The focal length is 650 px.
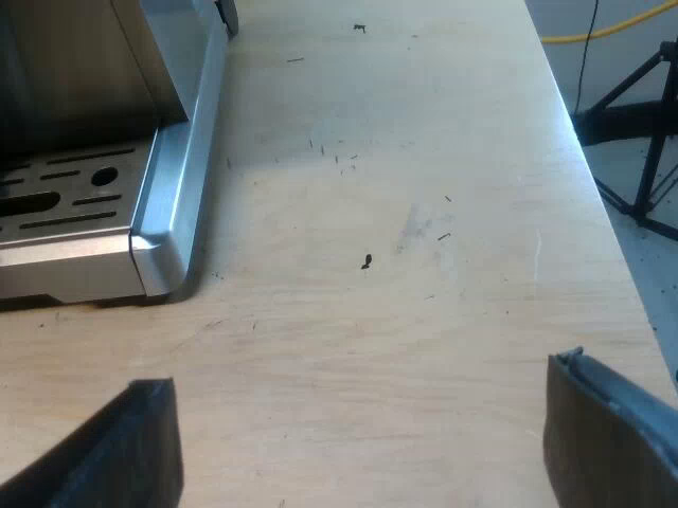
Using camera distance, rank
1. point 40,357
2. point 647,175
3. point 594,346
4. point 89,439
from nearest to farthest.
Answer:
point 89,439 → point 594,346 → point 40,357 → point 647,175

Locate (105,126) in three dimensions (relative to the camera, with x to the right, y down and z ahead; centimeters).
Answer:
(-18.1, -10.4, 48.5)

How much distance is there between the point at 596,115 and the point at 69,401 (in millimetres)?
1260

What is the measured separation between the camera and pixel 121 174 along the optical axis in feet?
1.48

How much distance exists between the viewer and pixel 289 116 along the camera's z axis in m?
0.56

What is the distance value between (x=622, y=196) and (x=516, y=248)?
3.422 feet

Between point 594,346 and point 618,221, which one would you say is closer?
point 594,346

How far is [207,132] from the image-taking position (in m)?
0.51

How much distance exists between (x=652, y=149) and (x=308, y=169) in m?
0.96

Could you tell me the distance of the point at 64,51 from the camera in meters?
0.44

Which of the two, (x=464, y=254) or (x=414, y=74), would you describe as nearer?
(x=464, y=254)

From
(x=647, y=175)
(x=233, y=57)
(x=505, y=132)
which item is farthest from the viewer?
(x=647, y=175)

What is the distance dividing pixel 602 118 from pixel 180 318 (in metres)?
1.22

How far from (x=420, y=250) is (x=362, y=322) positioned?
6.9 cm

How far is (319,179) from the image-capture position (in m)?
0.50

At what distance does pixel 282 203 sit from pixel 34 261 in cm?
17.4

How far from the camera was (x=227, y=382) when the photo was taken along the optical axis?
394 mm

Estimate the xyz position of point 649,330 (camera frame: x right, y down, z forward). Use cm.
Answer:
(17.2, 3.7, 37.3)

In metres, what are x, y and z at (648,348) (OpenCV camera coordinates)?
(0.168, 0.047, 0.366)

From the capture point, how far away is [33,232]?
42.4 cm

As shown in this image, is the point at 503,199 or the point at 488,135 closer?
the point at 503,199

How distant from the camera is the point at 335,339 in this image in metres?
0.40

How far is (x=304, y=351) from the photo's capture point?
399 mm
